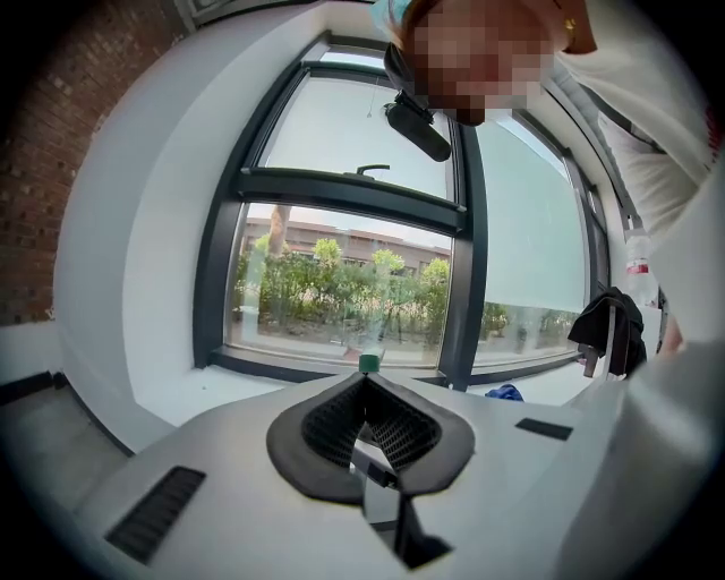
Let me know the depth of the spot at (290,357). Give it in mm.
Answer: The camera is 563 millimetres from the spot at (290,357).
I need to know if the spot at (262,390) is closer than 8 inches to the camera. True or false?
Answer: false
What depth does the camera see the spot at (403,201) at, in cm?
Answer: Somewhere near 54.5 centimetres.
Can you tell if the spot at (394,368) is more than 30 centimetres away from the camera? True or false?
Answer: true
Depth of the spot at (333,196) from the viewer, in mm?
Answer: Maybe 520 millimetres.
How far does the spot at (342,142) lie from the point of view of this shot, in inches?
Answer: Maybe 21.6 inches.
